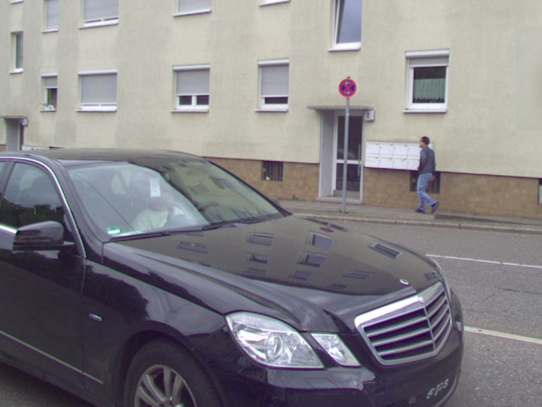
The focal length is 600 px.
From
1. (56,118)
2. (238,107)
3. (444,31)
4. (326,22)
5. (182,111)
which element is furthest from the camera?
(56,118)

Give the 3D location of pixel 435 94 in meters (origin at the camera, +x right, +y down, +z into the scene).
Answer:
(3.87, -2.49, 13.81)

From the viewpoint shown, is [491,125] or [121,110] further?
[121,110]

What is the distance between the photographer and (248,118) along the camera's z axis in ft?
55.6

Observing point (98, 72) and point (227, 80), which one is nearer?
point (227, 80)

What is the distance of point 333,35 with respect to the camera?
15.3m

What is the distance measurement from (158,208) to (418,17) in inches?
422

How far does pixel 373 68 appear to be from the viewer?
47.4 ft

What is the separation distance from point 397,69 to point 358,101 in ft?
4.17

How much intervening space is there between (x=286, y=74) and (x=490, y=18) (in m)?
5.69

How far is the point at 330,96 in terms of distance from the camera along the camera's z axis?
15.2 meters

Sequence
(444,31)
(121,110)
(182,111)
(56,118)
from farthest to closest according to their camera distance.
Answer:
(56,118), (121,110), (182,111), (444,31)

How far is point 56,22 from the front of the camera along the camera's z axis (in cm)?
2258

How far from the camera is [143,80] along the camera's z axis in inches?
771

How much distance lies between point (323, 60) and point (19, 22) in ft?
47.9

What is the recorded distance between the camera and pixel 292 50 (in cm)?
1589

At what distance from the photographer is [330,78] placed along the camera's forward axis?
1518 centimetres

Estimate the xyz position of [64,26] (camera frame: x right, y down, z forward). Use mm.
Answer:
(-7622, -6354, 22122)

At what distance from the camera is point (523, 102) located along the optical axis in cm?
1231

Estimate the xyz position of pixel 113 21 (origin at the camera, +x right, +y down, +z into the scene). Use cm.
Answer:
(-543, -612, 2062)

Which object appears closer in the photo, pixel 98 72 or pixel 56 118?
pixel 98 72

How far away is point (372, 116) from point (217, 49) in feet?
18.4

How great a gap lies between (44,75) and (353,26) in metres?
12.4
